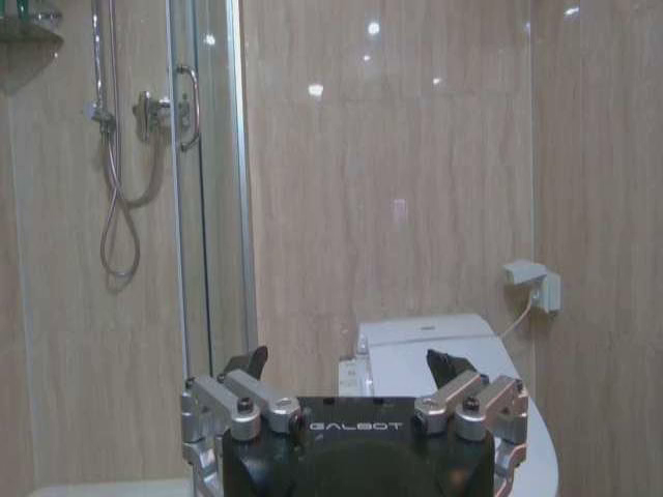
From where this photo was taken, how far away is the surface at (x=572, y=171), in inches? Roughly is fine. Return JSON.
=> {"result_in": 41}
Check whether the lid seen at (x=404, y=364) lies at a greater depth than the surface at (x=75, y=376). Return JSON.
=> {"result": false}
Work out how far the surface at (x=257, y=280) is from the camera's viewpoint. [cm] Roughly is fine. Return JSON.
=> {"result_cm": 121}
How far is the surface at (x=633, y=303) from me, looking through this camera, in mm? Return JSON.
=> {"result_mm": 832}
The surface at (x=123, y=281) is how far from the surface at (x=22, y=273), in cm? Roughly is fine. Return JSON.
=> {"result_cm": 36}
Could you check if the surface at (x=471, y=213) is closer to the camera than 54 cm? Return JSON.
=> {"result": false}
